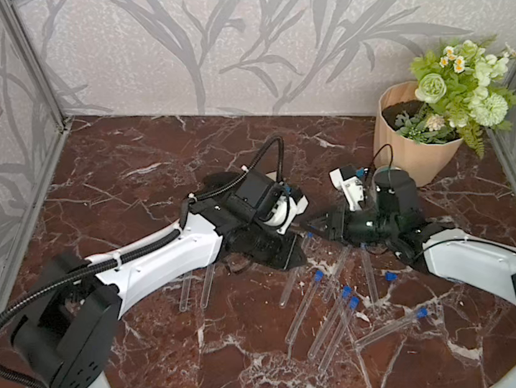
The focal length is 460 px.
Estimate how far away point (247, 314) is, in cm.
89.6
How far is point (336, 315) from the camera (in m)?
0.89
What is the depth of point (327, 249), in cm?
98.4
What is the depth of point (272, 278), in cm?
94.2
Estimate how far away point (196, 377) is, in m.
0.82
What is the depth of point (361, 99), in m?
1.25
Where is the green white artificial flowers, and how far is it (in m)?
(454, 106), 0.882 m
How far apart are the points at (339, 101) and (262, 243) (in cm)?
63.1
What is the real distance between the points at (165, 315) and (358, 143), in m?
0.63
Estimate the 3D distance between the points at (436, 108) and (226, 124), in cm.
53.9
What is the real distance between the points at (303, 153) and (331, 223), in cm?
36.5
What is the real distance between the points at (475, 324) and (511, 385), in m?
0.31
